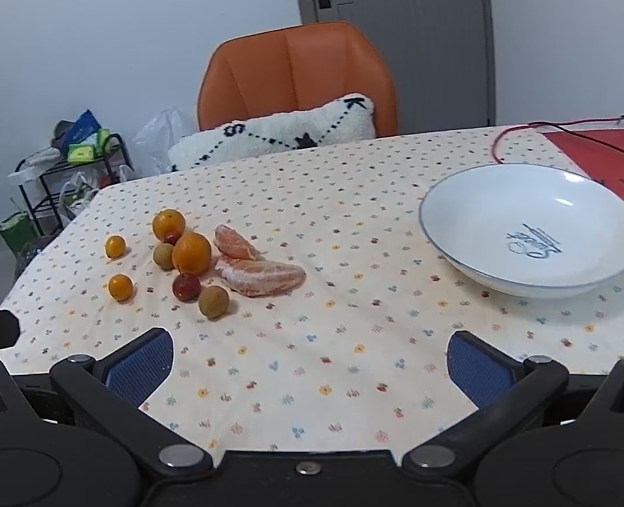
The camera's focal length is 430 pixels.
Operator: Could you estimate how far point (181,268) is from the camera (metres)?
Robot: approximately 0.397 metres
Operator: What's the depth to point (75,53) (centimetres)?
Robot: approximately 175.8 centimetres
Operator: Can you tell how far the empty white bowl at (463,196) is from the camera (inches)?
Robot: approximately 16.1 inches
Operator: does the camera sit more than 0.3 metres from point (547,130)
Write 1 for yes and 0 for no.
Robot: 1
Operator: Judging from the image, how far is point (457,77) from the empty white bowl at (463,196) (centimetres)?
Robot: approximately 172.9 centimetres
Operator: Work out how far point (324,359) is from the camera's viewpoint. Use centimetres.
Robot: approximately 29.9 centimetres
